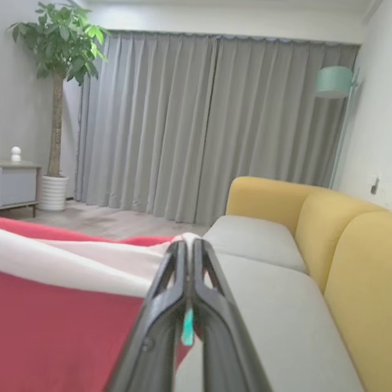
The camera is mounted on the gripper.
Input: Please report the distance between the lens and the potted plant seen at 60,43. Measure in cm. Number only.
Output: 284
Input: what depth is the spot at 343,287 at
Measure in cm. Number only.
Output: 107
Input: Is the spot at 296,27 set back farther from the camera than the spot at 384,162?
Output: Yes
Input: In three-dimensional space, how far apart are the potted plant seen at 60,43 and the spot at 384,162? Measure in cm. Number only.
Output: 277
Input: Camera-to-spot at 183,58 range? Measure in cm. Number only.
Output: 352
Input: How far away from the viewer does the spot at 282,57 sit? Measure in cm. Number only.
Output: 333
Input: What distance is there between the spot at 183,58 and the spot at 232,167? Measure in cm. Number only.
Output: 130
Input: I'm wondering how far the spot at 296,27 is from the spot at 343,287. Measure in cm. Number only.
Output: 298
